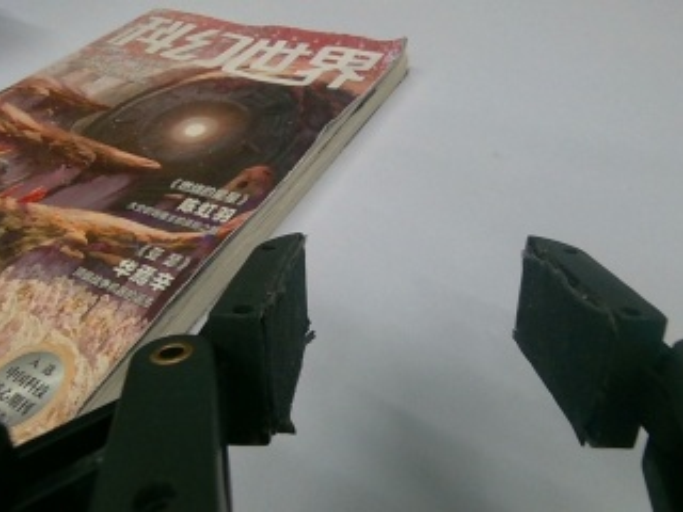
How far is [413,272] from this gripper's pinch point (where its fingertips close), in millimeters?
56

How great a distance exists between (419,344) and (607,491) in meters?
0.064

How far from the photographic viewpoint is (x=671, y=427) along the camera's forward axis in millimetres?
63

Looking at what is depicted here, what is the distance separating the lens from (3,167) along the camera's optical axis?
210 mm

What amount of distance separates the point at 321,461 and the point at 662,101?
24.0cm

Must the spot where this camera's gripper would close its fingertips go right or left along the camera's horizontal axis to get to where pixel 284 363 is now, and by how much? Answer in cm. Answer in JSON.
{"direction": "left", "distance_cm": 2.7}

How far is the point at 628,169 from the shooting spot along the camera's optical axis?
0.638ft

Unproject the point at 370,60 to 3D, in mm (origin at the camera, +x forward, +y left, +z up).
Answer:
(236, -15, 100)

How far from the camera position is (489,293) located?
0.517ft

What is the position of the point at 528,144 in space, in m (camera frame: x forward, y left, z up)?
(0.210, -0.087, 0.052)

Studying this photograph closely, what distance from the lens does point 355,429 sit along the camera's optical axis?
0.430 ft

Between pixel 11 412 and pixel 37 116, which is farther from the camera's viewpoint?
pixel 37 116

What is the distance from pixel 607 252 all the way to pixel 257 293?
14.2 cm

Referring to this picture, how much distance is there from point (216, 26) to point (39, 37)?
120 mm

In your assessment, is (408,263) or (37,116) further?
(37,116)

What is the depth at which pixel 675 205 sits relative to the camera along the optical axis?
0.178 metres

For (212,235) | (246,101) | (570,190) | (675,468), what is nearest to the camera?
(675,468)

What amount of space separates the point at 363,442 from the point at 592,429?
0.225 feet

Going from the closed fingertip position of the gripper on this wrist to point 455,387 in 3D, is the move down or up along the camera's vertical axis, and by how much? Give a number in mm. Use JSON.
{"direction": "down", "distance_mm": 33}

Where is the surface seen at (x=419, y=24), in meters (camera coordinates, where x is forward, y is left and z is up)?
(0.297, -0.051, 0.150)

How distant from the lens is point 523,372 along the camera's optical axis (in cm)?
13.8

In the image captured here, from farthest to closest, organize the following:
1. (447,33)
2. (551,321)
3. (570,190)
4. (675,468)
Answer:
(447,33) > (570,190) > (551,321) > (675,468)

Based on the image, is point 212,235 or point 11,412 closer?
point 11,412

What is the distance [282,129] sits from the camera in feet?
0.676

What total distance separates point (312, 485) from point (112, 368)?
66mm

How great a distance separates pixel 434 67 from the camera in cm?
26.0

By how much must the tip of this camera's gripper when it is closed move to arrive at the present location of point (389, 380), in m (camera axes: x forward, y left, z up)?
(0.028, 0.002, -0.031)
